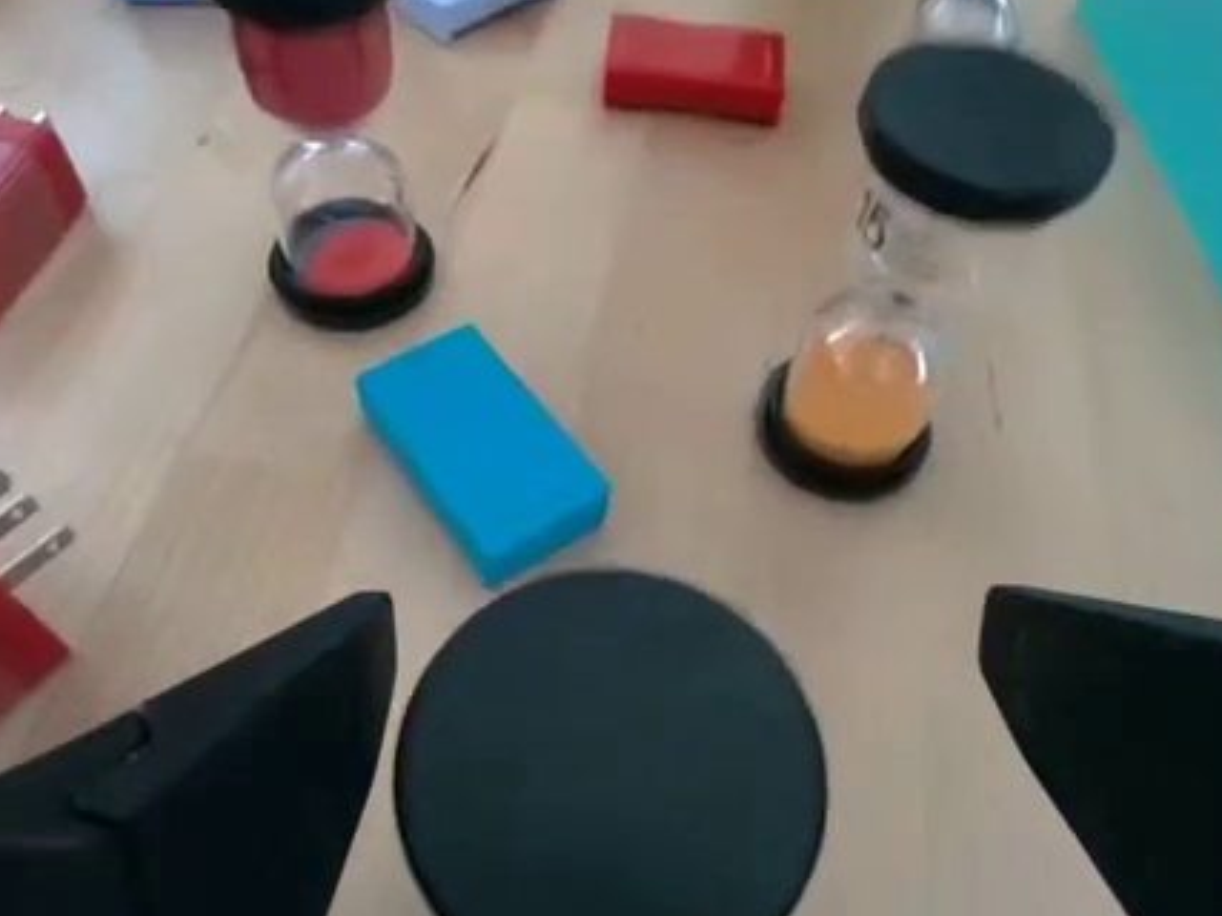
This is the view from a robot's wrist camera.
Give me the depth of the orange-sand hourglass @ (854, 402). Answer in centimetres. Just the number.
22.7

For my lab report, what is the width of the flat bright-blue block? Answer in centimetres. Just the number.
3.7

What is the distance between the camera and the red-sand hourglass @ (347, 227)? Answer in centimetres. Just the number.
25.1

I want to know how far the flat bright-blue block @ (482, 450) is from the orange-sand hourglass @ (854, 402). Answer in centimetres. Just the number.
9.1

